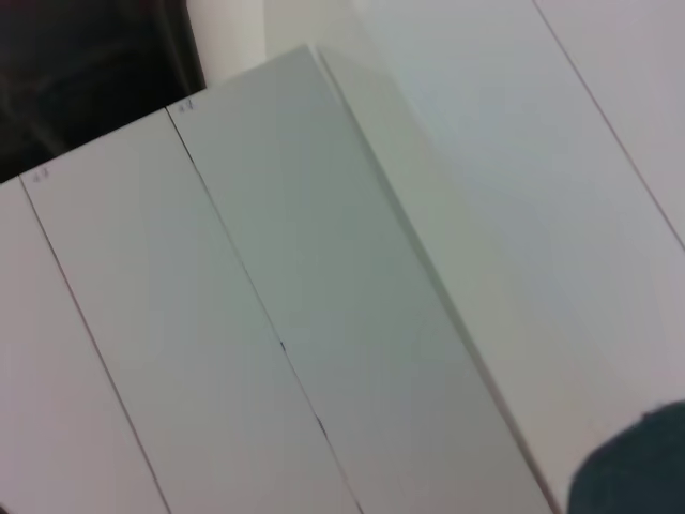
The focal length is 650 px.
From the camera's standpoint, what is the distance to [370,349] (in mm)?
1381

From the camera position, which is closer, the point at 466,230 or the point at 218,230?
the point at 466,230

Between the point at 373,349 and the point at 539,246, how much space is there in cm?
60.7

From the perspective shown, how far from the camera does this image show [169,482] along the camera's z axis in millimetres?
1346

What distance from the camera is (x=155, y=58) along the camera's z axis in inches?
164.48

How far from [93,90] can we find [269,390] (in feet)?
11.157

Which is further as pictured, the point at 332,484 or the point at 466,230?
the point at 332,484

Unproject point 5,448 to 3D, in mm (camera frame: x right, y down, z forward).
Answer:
(-712, 392, 1355)

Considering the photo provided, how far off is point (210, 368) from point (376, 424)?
37.2cm

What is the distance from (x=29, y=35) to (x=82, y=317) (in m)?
2.747

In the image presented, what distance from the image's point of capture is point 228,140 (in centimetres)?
147.0

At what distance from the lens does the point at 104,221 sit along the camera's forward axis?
1445mm

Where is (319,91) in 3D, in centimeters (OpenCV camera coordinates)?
(-6.8, -38.2, 147.8)

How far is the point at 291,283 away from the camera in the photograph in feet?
4.639

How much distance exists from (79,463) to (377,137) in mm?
905

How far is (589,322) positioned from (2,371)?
118.8cm

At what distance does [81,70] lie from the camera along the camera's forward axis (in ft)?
12.949

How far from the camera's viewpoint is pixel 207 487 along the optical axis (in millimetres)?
1342

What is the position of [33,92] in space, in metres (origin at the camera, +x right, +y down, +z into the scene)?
(-1.877, -0.991, 3.890)

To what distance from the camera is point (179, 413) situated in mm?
1373

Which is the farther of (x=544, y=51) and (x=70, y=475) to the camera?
(x=70, y=475)

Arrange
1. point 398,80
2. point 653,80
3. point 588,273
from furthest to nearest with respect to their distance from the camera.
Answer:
point 398,80 → point 588,273 → point 653,80

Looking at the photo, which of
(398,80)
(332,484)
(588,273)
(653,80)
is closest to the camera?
(653,80)
